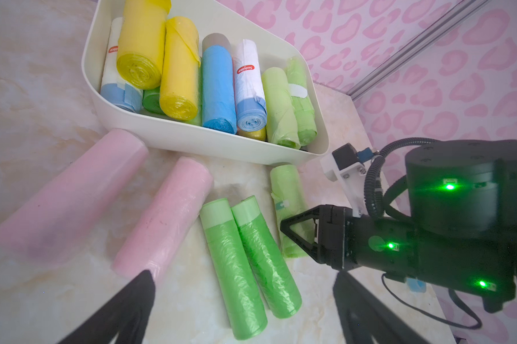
### Suppose the image were accidentally flipped top-to-bottom. On which side of centre would the yellow roll at column 139, row 62 then be, left or right?
left

### Would nudging the yellow roll at column 139, row 62 rightward in the camera's view give it more room from the blue roll at column 218, row 92?
no

